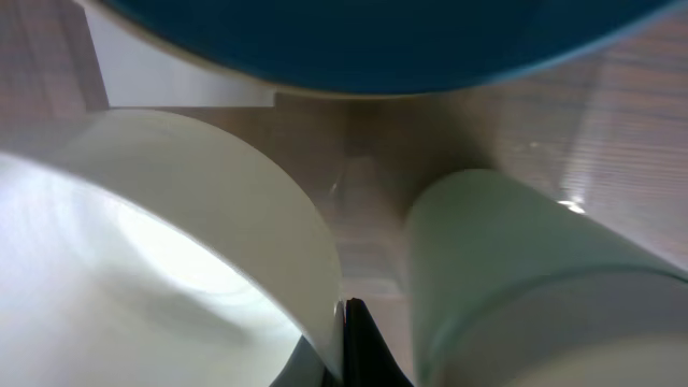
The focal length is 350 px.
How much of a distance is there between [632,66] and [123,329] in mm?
229

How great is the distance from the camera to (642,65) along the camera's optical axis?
0.146 metres

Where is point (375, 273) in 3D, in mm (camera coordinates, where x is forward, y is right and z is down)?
(192, 17, 43)

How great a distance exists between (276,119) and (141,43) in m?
0.062

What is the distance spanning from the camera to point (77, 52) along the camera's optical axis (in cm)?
14.5

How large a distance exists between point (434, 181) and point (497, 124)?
38 mm

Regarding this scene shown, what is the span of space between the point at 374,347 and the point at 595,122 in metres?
0.153

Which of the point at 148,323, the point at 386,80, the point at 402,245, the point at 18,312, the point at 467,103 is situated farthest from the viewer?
the point at 402,245

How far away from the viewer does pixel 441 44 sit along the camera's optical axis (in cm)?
9.3

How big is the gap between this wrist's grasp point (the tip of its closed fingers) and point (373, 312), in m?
0.115

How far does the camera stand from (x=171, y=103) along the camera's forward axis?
15.3cm

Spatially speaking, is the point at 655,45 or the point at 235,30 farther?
the point at 655,45

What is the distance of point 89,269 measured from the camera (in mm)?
125

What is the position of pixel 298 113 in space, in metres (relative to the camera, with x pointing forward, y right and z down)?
(0.155, -0.021, -0.036)

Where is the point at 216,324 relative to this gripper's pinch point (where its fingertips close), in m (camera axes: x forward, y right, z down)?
(0.040, -0.049, 0.017)

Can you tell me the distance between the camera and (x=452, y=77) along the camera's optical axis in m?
0.084

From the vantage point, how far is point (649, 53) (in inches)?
5.67

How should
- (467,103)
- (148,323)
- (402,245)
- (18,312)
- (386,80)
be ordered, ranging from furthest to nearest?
(402,245) → (467,103) → (148,323) → (18,312) → (386,80)

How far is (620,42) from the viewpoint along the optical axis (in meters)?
0.142

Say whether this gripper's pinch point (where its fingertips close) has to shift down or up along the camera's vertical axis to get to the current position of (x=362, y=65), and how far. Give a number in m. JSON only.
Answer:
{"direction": "up", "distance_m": 0.068}

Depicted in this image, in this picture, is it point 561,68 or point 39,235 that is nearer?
point 39,235

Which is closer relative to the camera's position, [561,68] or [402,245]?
[561,68]

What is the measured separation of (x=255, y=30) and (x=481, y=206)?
0.100 metres

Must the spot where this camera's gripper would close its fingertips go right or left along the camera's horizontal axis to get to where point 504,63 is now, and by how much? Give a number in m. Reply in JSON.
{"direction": "right", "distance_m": 0.039}

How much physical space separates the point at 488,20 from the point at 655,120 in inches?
4.77

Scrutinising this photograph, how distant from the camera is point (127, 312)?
130 mm

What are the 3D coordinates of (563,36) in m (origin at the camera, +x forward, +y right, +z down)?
(0.080, 0.050, -0.037)
